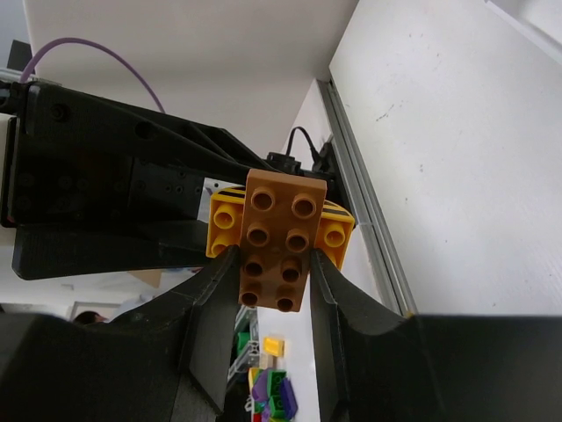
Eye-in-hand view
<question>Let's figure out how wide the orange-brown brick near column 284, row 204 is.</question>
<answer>3.0 centimeters.</answer>
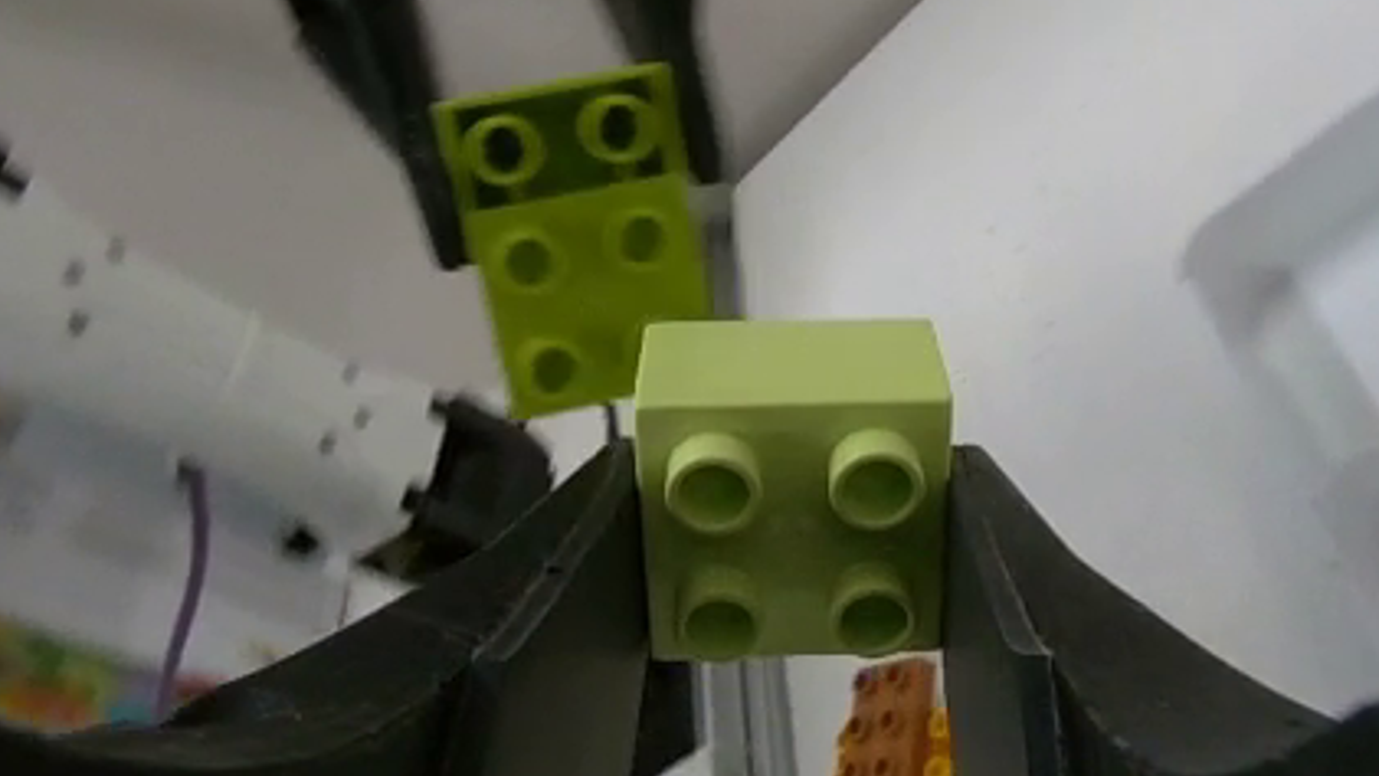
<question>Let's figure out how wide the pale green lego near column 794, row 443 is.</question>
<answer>3.0 centimeters.</answer>
